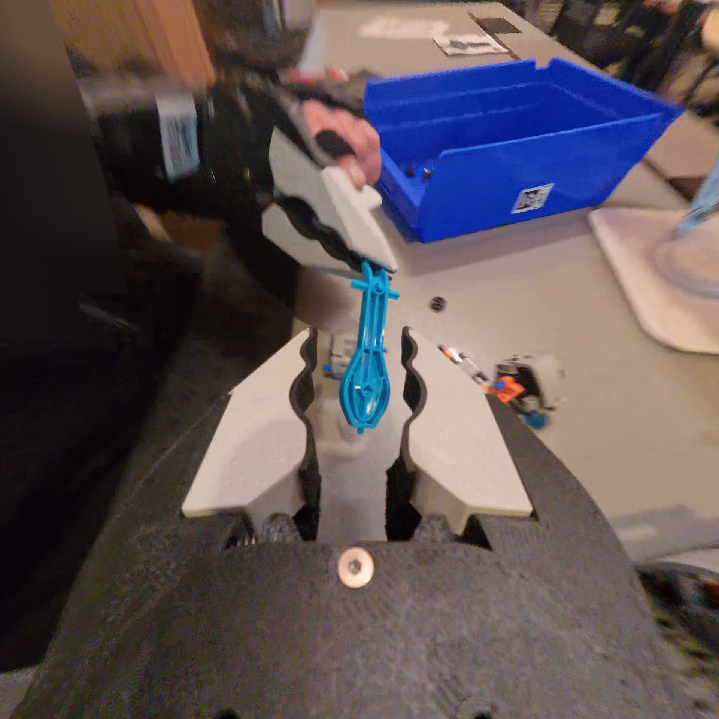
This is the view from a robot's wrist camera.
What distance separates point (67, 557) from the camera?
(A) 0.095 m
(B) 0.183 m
B
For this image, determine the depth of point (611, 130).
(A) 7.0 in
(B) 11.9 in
B
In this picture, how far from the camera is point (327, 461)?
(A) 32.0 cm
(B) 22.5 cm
B
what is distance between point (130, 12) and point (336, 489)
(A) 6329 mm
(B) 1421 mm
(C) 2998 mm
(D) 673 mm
D
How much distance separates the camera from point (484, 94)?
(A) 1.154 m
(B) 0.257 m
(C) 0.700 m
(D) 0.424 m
D
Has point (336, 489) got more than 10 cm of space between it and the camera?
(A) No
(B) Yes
B
